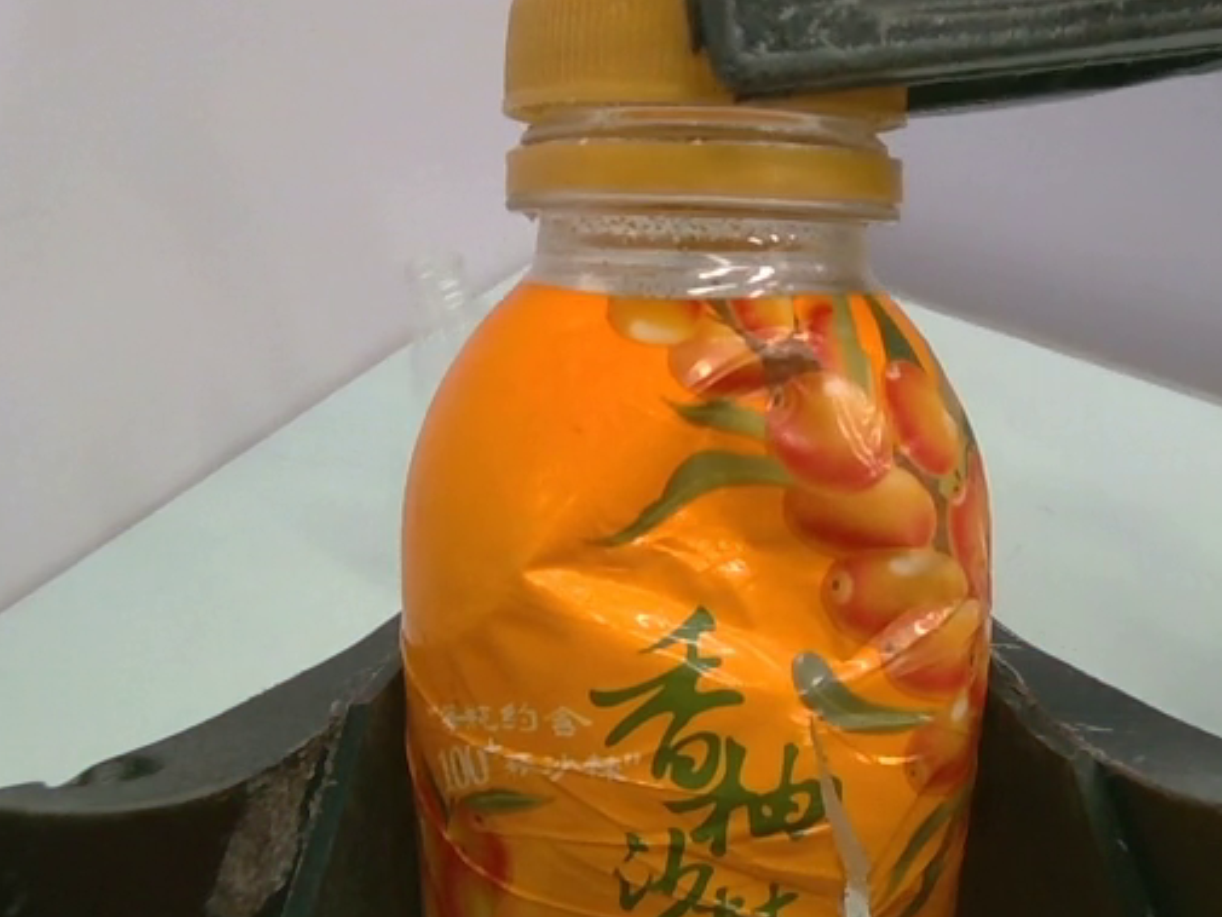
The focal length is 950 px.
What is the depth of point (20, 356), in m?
0.585
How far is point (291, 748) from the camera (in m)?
0.084
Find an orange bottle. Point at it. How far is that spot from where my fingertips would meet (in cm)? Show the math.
Where the fingertips would meet: pixel (693, 593), depth ≈ 14.9 cm
Orange bottle: pixel (693, 632), depth ≈ 8.8 cm
Ahead = object depth - fingertip depth = 8.8 - 14.9 = -6.1 cm
Right of the fingertips ≈ 0.1 cm
Down from the fingertips ≈ -0.4 cm
Distance = sqrt(ahead^2 + right^2 + down^2) = sqrt((-6.1)^2 + 0.1^2 + (-0.4)^2) = 6.1 cm
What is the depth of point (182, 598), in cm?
62.6
